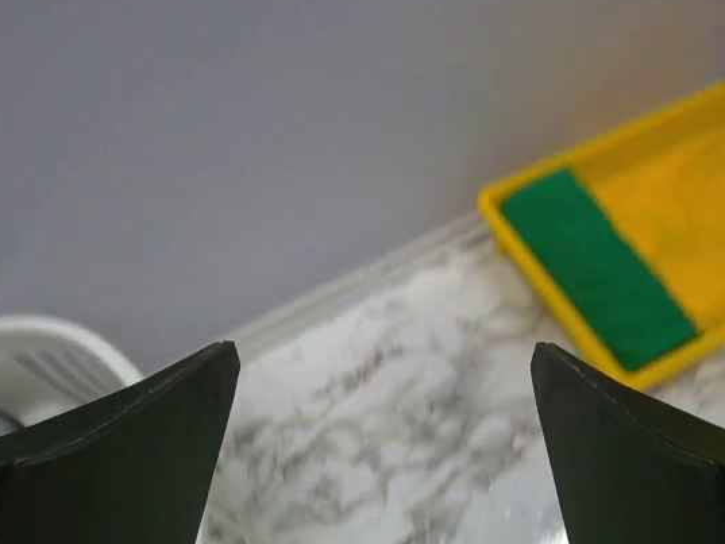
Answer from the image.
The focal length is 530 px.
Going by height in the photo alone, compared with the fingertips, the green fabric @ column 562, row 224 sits higher.
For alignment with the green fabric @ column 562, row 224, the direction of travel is right.
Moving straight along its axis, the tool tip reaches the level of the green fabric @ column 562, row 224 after 294 mm.
